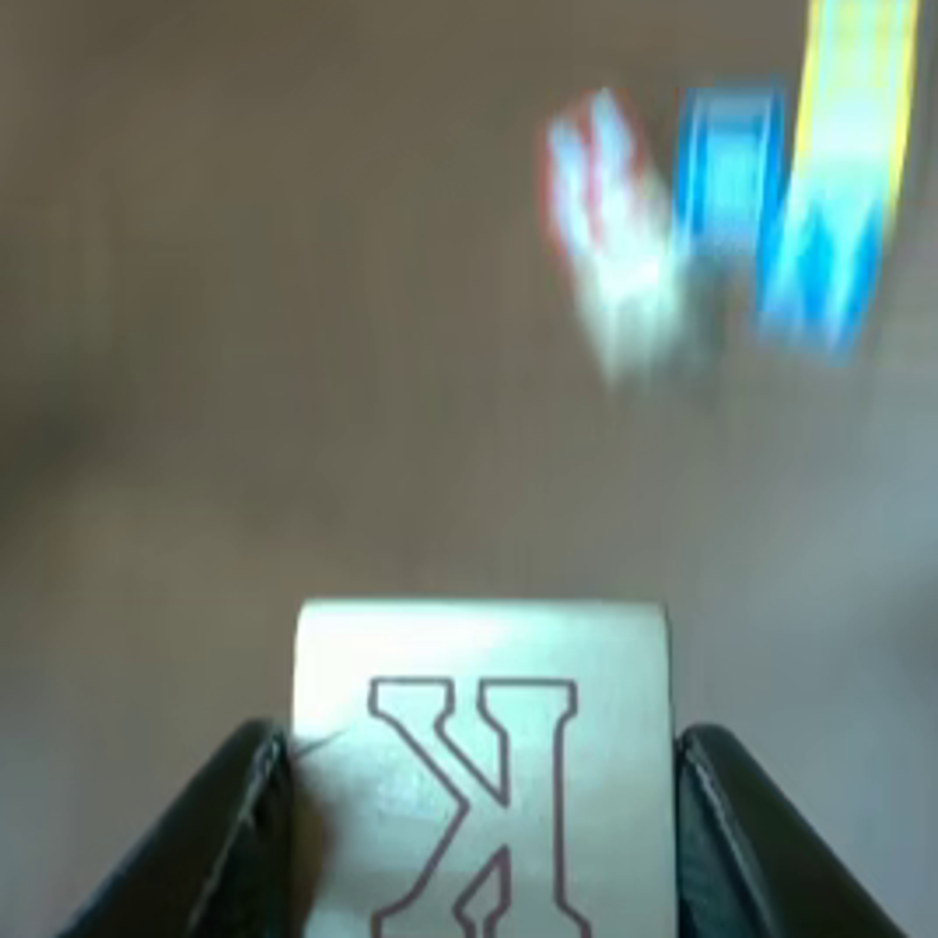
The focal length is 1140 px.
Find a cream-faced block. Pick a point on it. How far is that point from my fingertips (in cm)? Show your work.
Where the fingertips would meet: at (477, 794), depth ~ 9.5 cm
Cream-faced block: at (484, 834), depth ~ 8.6 cm
Ahead = object depth - fingertip depth = 8.6 - 9.5 = -0.9 cm
Right of the fingertips ~ 0.1 cm
Down from the fingertips ~ 0.0 cm
Distance = sqrt(ahead**2 + right**2 + down**2) = sqrt((-0.9)**2 + 0.1**2 + 0.0**2) = 0.9 cm
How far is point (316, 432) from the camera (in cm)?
41.3
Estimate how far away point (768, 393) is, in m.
0.339
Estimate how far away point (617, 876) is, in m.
0.085
